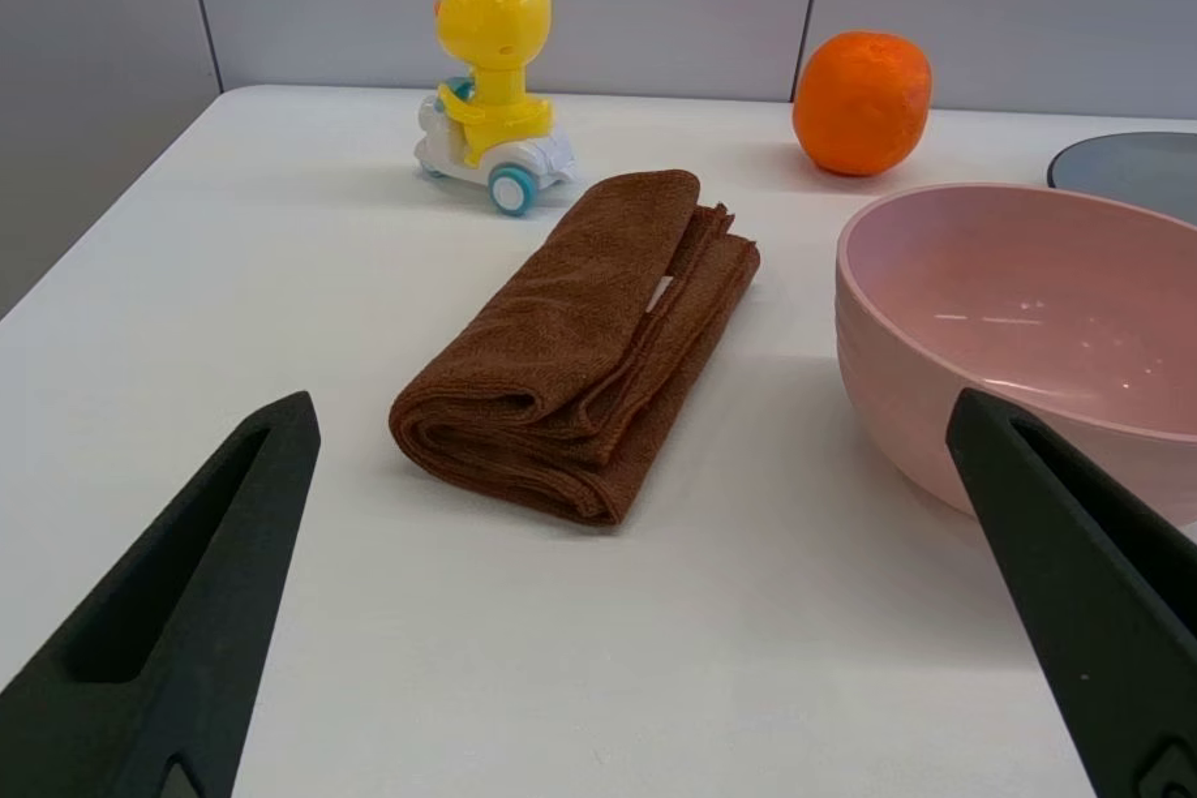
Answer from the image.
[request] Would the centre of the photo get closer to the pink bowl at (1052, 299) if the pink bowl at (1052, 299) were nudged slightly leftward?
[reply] Yes
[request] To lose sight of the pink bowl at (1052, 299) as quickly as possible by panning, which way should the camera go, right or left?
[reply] Left
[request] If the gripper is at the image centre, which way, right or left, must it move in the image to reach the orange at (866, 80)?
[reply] Right
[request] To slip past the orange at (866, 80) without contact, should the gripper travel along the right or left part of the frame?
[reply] Left
